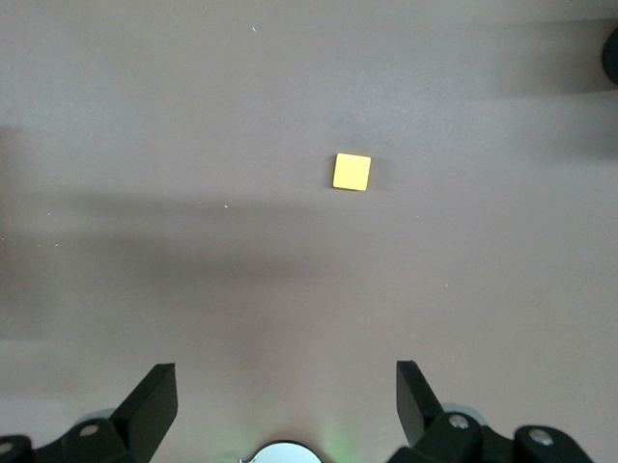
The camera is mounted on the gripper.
[request] Is the yellow block at x=351, y=166 positioned less than 40 inches from the arm's fingertips?
[reply] yep
